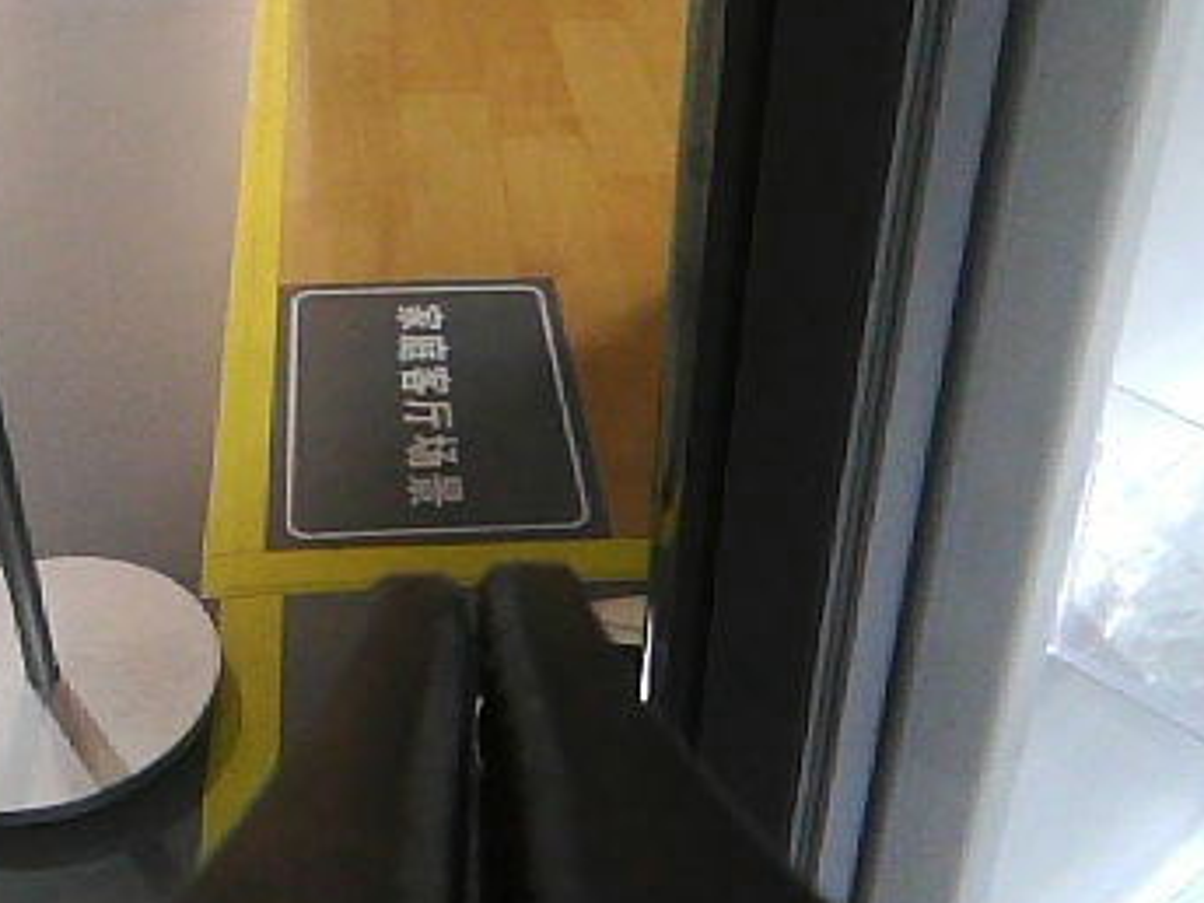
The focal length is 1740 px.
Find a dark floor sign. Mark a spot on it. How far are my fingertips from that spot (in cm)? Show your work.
Where the fingertips would meet: at (475, 689), depth ≈ 12.0 cm
Dark floor sign: at (432, 421), depth ≈ 174.4 cm
Forward = object depth − fingertip depth = 174.4 − 12.0 = 162.4 cm
Right of the fingertips ≈ -4.0 cm
Down from the fingertips ≈ 13.8 cm
Total distance = √(forward² + right² + down²) = √(162.4² + (-4.0)² + 13.8²) = 163.0 cm
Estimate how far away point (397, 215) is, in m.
2.116
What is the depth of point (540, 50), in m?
2.544
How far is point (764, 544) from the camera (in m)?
0.473
